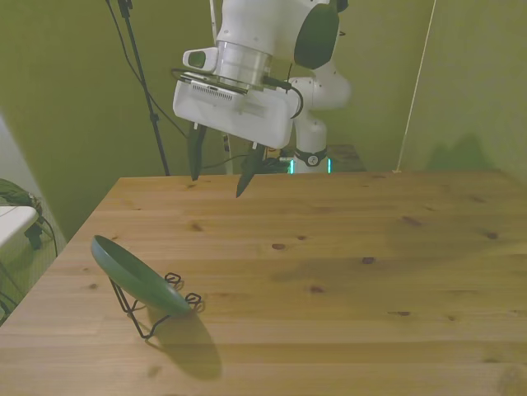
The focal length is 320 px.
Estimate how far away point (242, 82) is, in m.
0.449
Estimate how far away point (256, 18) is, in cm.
42.3
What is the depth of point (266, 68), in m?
0.462
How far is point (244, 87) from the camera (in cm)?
46.5
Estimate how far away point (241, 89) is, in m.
0.467
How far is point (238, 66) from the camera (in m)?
0.440
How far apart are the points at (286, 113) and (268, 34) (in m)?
0.110
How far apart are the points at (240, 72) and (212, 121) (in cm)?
9.2
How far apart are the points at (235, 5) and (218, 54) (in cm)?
6.5
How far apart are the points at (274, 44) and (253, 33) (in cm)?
8.8
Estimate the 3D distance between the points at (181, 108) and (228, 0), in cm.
17.1
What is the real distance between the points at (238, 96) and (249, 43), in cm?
7.4
